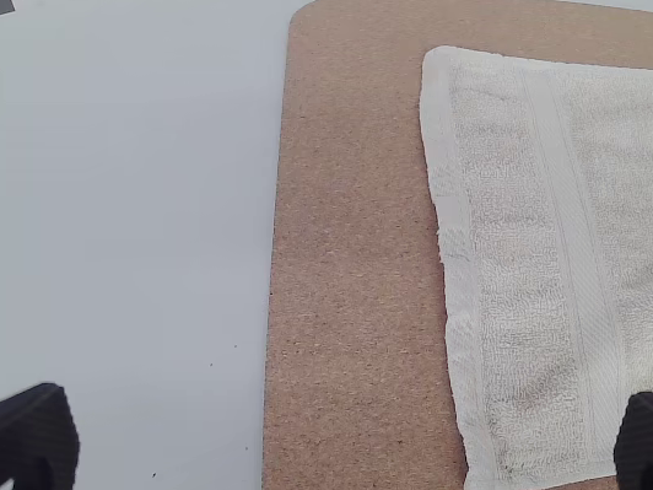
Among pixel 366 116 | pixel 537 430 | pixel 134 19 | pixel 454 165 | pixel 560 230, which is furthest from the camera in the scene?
pixel 134 19

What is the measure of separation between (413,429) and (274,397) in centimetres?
6.3

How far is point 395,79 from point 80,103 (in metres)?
0.206

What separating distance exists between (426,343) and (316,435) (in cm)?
6.7

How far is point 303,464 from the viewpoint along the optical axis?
0.278 m

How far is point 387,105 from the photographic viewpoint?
390 millimetres

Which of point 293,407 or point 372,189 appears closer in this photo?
point 293,407

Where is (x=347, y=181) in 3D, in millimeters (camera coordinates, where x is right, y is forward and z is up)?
(11, 361, 34)

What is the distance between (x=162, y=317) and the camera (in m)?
0.325

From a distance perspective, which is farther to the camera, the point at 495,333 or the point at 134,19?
the point at 134,19

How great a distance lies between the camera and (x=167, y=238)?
35.0 cm

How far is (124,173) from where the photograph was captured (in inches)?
14.80

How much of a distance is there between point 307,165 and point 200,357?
4.80 inches

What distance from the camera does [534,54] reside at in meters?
0.413

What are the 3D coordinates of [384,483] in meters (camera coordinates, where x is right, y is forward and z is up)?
(0.024, 0.272, -0.101)

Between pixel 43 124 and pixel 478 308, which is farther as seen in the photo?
pixel 43 124

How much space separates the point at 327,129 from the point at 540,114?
127mm

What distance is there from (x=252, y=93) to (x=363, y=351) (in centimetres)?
18.2

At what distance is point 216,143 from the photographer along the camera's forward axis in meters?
0.383

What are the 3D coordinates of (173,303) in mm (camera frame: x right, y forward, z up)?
(-76, 329, -29)

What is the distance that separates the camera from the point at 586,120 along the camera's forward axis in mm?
378

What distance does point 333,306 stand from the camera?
0.320 metres

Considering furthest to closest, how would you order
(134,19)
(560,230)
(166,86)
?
1. (134,19)
2. (166,86)
3. (560,230)
